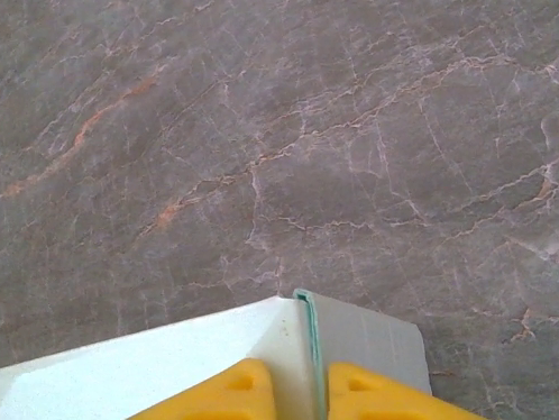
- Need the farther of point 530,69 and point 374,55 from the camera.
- point 374,55
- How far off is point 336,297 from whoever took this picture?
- 19.6 centimeters
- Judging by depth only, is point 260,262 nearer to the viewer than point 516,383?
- no
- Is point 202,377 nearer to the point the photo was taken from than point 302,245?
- yes
